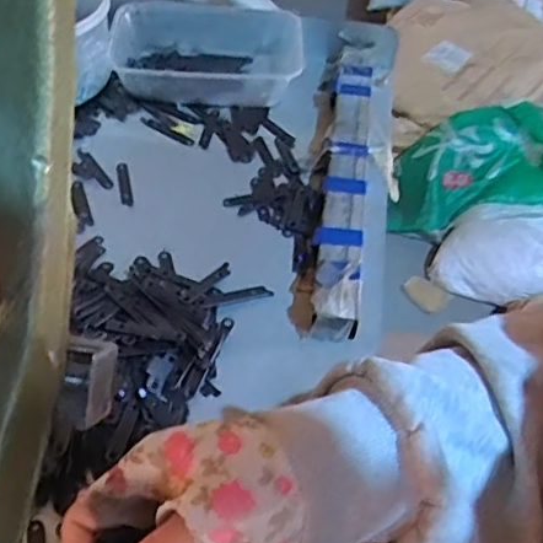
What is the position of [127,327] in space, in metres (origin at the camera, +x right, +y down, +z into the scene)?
(-0.089, 0.035, 0.425)

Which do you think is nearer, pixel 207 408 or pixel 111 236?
pixel 207 408

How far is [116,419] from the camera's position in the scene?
385 mm

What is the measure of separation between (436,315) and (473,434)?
4.530ft

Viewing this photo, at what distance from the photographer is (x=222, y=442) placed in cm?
26.8

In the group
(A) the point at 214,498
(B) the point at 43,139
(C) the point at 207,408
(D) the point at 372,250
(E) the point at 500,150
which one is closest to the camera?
(B) the point at 43,139

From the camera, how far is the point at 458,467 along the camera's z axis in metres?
0.306

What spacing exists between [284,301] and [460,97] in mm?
1533

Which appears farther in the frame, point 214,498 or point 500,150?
point 500,150

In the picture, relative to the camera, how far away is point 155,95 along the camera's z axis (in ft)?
2.019

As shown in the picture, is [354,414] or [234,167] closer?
[354,414]

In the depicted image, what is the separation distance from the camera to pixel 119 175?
0.542 meters

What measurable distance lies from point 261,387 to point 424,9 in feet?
6.676

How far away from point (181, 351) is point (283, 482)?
169 mm

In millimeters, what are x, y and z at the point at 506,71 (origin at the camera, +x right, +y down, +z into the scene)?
(613, -513, 1905)

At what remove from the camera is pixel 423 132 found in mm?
1898

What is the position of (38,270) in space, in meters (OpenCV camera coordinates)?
(-0.051, 0.000, 0.154)

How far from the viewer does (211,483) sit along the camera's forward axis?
0.253 metres

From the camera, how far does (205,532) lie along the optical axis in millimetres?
242

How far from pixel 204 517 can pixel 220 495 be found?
1.0cm

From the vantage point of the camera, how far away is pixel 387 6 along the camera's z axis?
7.783 ft

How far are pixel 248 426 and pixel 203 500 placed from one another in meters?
0.039

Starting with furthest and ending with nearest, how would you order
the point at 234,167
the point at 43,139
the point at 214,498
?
the point at 234,167
the point at 214,498
the point at 43,139
